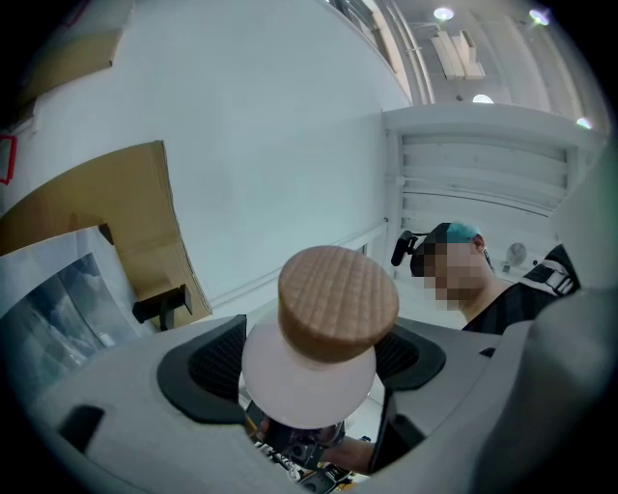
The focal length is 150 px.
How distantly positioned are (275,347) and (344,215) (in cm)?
98.1

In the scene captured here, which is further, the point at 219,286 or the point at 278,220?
the point at 278,220

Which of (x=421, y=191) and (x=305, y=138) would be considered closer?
(x=305, y=138)

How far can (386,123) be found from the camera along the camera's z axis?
1136mm

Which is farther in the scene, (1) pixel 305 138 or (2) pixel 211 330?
(1) pixel 305 138

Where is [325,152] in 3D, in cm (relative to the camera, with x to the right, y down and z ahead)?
(9.1, -53.2, 74.7)

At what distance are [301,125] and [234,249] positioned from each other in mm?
661

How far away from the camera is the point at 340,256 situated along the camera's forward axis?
98mm

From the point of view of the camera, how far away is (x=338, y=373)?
0.083 metres

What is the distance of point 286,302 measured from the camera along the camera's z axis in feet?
0.235

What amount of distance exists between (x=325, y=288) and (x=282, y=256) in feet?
2.107

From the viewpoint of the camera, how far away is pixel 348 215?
40.50 inches

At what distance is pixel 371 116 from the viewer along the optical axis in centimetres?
100.5

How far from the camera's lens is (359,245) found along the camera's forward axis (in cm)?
118.8

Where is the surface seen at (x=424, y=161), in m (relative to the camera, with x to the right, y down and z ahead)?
(1.243, -0.919, 1.209)

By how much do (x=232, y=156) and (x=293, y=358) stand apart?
59.8 cm

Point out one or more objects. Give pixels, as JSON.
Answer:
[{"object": "bottle", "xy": [323, 352]}]

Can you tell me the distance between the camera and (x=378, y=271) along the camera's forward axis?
0.095 m
